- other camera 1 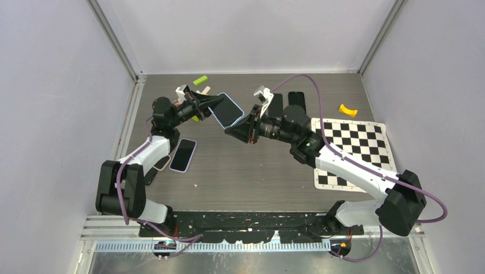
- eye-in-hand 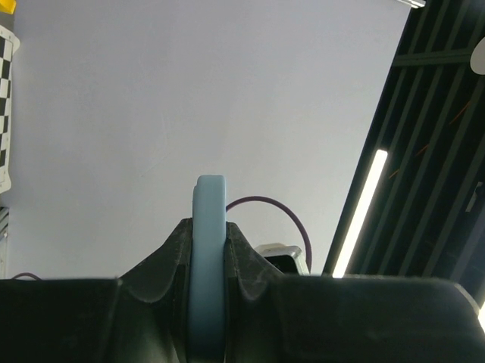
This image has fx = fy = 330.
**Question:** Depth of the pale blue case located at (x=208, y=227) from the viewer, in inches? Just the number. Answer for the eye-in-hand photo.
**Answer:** 4.5

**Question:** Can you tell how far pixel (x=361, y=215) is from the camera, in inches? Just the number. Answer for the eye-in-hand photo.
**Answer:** 105.9

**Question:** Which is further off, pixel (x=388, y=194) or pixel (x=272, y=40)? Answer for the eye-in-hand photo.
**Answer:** pixel (x=388, y=194)

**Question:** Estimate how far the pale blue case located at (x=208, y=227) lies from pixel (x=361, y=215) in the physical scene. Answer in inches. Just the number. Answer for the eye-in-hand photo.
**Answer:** 108.6

